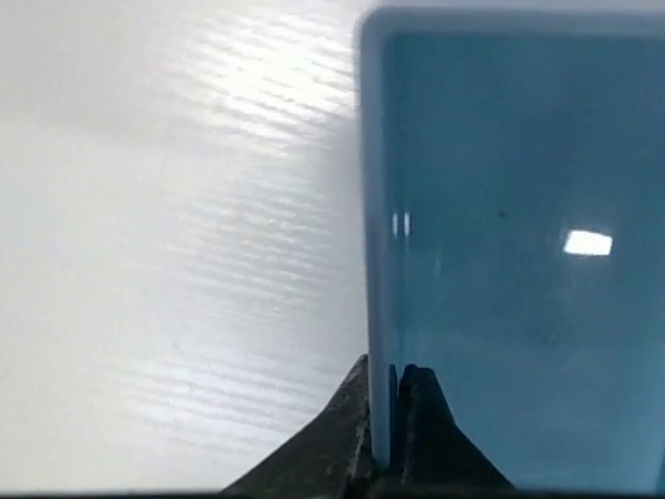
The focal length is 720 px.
The spot at (427,75) nearer to the lens than the spot at (297,321)? (Y/N) Answer: Y
Distance of the spot at (22,343) from the lens (centimetres)? A rough figure will do. Answer: 22 cm
What's the camera depth reading for the spot at (234,137) (centimetres)? A rough figure will do. Answer: 19 cm
